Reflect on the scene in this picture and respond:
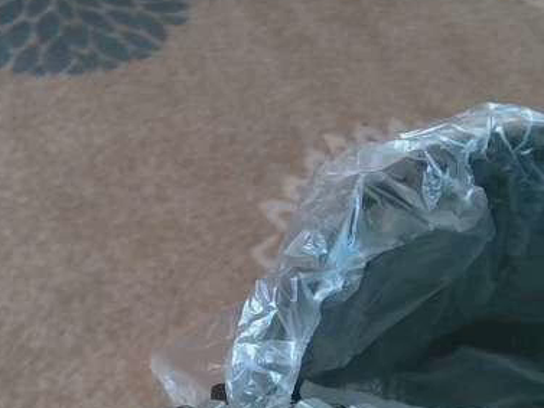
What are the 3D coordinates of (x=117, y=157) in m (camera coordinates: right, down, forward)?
(-0.162, -0.048, 0.591)

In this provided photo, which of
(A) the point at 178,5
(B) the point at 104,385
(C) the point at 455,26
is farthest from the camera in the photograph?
(C) the point at 455,26

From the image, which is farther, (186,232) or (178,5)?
(178,5)

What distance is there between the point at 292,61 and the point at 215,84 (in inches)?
4.54

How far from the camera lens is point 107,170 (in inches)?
22.74

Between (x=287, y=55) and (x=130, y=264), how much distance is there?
1.213 ft

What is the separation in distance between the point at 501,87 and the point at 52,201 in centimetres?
61.5

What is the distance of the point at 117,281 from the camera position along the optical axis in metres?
0.51

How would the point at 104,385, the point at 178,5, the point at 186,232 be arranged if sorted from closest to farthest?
the point at 104,385 < the point at 186,232 < the point at 178,5

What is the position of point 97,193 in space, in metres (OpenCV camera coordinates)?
(-0.174, -0.010, 0.559)

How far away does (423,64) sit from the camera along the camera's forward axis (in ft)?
2.66

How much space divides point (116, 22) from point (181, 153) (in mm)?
218

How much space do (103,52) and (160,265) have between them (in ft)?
0.97

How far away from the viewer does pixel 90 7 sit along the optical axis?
718 mm

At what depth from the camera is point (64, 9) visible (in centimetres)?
70.5

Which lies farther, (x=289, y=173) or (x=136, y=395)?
(x=289, y=173)

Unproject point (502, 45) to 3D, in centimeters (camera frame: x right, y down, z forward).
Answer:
(33.4, -22.9, 88.5)

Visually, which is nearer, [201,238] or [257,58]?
[201,238]

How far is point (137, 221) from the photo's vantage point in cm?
55.2

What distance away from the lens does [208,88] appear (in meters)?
0.68

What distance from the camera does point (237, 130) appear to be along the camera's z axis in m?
0.66

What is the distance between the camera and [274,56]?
74.6 cm

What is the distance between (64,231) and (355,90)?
409 millimetres
